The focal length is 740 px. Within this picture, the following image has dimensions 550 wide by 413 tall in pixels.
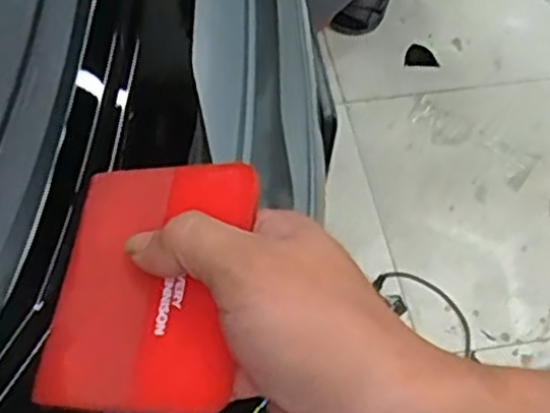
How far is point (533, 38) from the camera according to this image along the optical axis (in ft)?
5.955

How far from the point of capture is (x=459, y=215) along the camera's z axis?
1.548 metres

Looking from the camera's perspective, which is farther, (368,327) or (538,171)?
(538,171)

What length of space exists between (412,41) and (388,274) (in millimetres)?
650

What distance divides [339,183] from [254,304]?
1.299 metres

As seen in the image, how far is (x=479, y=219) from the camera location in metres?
1.543

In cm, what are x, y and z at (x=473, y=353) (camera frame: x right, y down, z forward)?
(36.7, 27.3, 140.2)

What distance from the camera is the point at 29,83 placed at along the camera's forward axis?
13.23 inches

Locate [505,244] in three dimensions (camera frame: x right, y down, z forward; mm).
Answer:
(461, 77, 1523)

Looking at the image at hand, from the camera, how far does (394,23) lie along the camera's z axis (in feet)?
5.975

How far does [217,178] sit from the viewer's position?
0.299 m

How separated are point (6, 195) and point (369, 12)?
1.522m

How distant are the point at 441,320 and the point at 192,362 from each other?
124.1 cm

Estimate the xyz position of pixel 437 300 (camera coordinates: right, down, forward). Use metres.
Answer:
(0.314, 0.182, 1.458)

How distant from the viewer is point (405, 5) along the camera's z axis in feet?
5.909

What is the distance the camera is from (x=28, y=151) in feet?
1.039

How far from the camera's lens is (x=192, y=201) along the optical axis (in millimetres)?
294

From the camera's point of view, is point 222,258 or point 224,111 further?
point 224,111

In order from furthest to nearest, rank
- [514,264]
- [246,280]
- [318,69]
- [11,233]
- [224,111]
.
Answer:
1. [514,264]
2. [318,69]
3. [224,111]
4. [11,233]
5. [246,280]

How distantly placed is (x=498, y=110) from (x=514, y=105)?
1.63 inches

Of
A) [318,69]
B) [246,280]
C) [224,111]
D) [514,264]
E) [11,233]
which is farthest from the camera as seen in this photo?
[514,264]

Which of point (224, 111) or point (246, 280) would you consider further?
point (224, 111)
